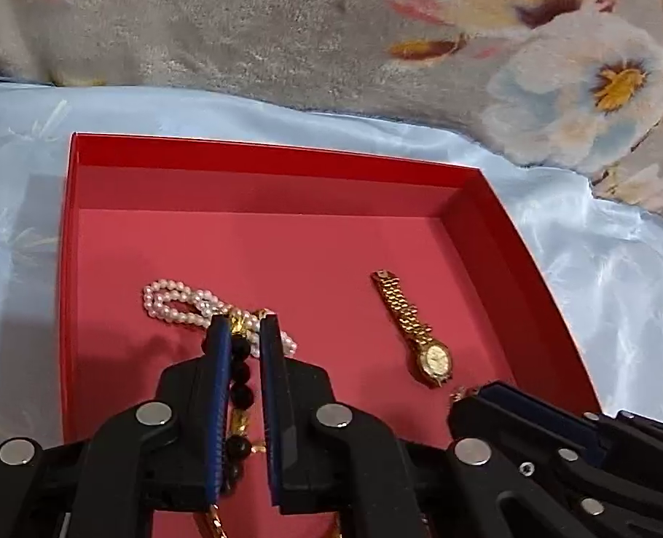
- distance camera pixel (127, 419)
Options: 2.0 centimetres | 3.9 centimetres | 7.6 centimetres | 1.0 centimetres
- 7.6 centimetres
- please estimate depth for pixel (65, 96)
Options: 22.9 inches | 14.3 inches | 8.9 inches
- 8.9 inches
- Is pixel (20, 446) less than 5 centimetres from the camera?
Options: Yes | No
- No
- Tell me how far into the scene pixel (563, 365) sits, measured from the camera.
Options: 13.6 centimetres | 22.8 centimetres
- 22.8 centimetres
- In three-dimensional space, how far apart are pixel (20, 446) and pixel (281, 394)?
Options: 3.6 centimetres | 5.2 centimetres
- 5.2 centimetres
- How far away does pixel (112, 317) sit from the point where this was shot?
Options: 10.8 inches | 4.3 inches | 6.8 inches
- 6.8 inches
